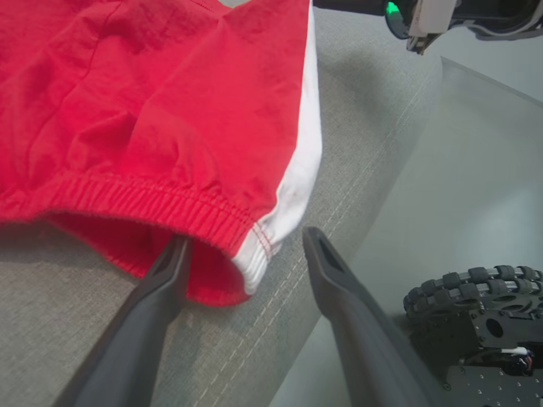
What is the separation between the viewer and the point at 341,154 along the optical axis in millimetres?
216

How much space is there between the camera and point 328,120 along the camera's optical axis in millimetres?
230

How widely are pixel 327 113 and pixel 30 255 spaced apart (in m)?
0.217

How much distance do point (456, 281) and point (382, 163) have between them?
0.811 feet

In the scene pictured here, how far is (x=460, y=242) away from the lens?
614 millimetres

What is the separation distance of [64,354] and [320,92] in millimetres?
250

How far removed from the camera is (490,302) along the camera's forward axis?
37.0 cm

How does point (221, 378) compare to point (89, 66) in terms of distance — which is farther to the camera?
point (89, 66)

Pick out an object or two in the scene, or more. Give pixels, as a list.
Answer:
- garment [117, 112]

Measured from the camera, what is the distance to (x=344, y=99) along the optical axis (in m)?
0.259

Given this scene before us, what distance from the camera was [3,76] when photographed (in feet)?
0.450

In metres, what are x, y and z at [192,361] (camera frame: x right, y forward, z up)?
(-0.033, 0.111, -0.066)

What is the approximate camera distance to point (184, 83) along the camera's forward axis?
167mm

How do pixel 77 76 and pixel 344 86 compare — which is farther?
pixel 344 86

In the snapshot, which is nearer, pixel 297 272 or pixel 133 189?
pixel 133 189

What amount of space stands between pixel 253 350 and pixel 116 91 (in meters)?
0.163

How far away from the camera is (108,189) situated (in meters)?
0.094

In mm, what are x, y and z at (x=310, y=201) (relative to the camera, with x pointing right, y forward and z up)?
(25, 178, 1)
